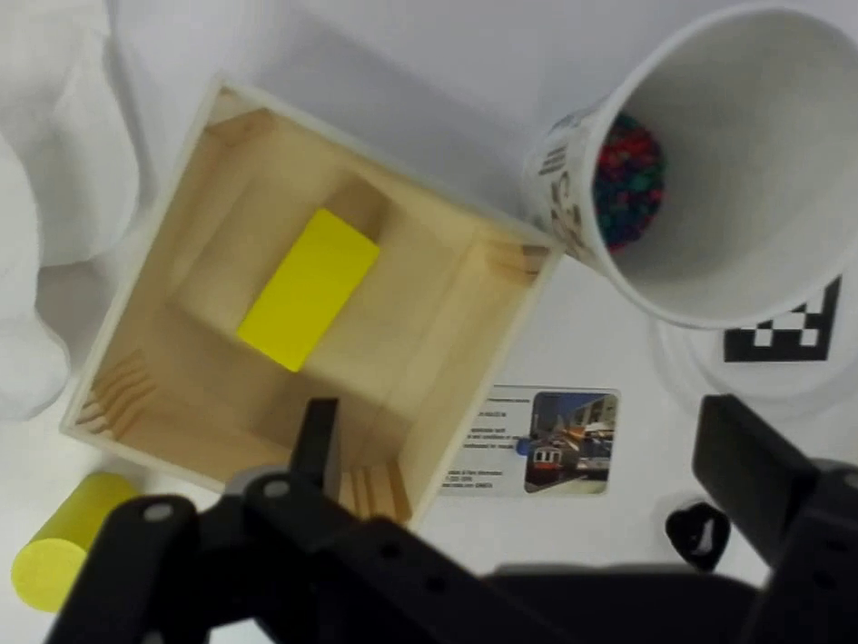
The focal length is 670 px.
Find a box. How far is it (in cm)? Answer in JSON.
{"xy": [478, 363], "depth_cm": 25.2}
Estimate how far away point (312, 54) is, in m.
0.266
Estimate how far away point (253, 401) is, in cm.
28.8
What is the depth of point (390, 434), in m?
0.298
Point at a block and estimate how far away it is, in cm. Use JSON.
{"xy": [310, 291], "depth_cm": 25.7}
